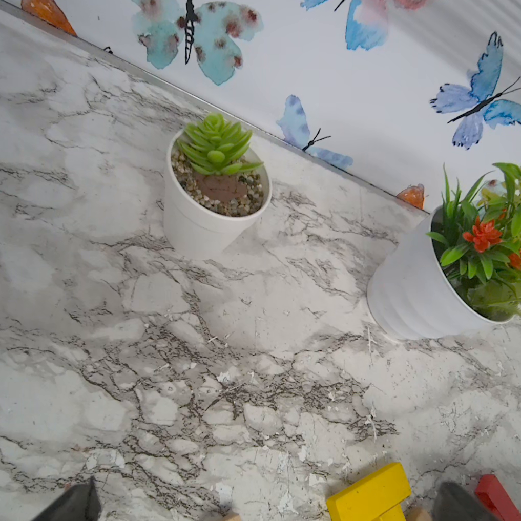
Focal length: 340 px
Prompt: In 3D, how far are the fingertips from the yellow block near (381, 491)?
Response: 29 cm

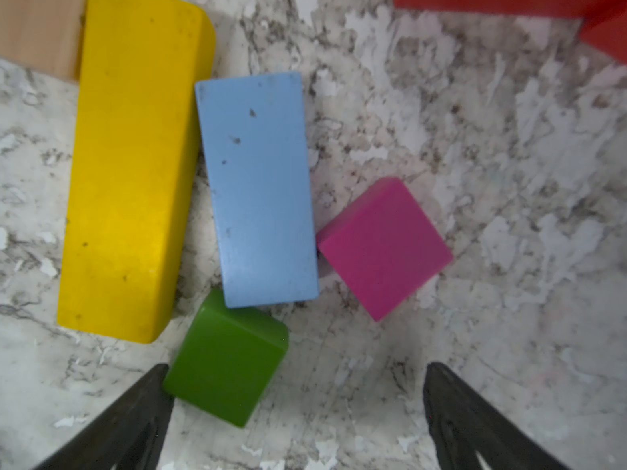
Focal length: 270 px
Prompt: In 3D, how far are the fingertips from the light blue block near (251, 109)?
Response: 8 cm

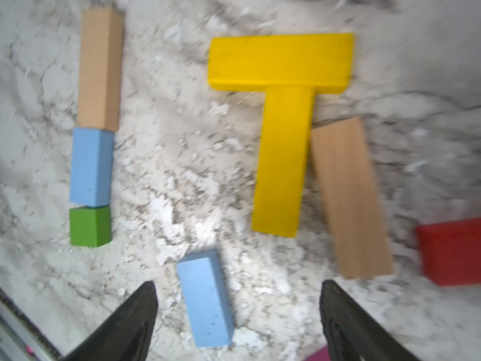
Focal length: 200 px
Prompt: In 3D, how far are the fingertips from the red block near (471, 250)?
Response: 13 cm

